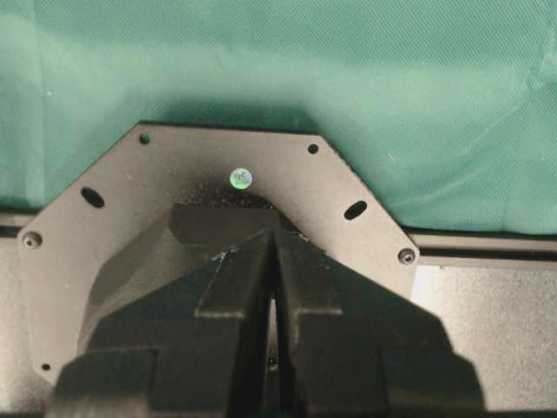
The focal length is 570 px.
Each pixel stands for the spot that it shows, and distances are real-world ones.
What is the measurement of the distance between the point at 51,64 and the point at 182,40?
61 mm

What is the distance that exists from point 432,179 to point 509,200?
0.146 ft

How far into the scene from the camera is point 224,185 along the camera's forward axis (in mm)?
268

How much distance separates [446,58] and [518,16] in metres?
0.04

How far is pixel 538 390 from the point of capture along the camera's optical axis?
1.188 ft

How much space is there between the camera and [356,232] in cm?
28.5

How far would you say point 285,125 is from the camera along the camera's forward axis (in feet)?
0.91

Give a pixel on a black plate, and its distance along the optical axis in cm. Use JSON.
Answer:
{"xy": [131, 192], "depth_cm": 26.6}

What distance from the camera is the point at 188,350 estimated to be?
0.09 m

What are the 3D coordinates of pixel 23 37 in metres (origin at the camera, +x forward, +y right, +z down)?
(0.252, -0.112, -0.080)

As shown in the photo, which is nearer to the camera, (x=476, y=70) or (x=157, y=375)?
(x=157, y=375)

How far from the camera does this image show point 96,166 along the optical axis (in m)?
0.26

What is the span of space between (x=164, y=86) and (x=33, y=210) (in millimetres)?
92

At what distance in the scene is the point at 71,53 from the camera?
25.6 cm

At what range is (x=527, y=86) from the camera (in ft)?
0.91

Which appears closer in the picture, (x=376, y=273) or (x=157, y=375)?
(x=157, y=375)

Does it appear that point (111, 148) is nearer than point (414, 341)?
No

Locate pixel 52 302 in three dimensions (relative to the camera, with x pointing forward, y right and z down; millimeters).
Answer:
(288, -113, 44)
